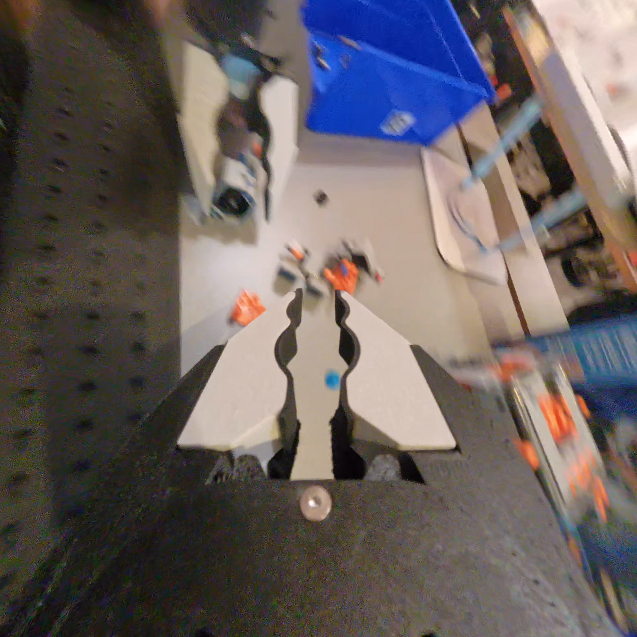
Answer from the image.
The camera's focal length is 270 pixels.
**Question:** What's the depth to the point at (82, 290)? Answer in a sentence.
**Answer:** The estimated depth of the point at (82, 290) from the camera is 17 centimeters.

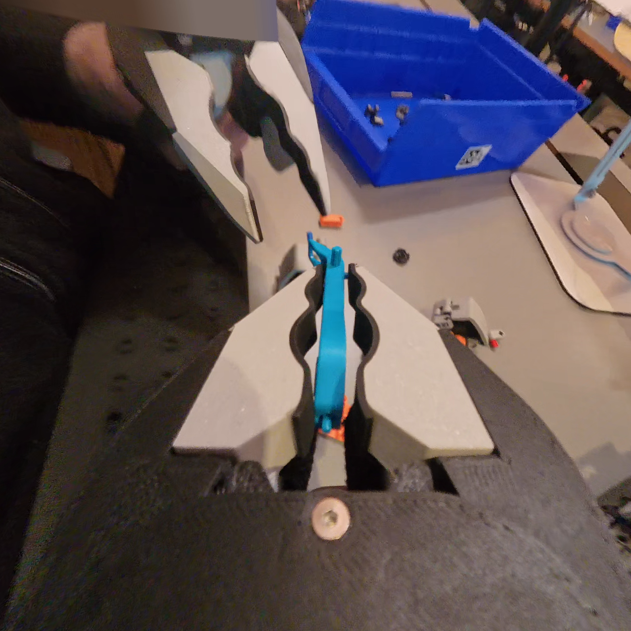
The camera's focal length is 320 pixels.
**Question:** What's the depth to the point at (333, 62)? Answer in a sentence.
**Answer:** The estimated depth of the point at (333, 62) from the camera is 39 centimeters.

